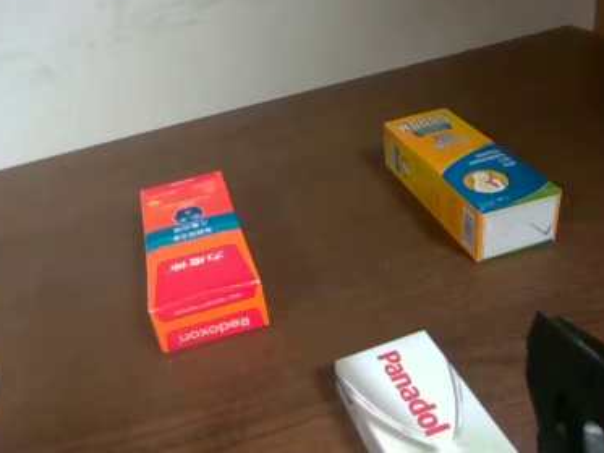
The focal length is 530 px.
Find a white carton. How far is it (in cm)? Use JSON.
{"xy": [421, 397], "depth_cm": 24.3}
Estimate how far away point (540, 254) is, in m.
0.338
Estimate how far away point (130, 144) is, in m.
0.620
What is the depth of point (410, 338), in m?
0.274
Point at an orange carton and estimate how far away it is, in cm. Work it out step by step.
Position in the image: (199, 267)
Edge pixels: (145, 274), (248, 245)
Size in pixels = √((248 - 145)² + (274 - 245)²) = 107 px
Actual size ≈ 6.9 cm
Distance from the camera = focal length × actual size / size in pixels = 530 × 6.9 / 107 = 34.2 cm
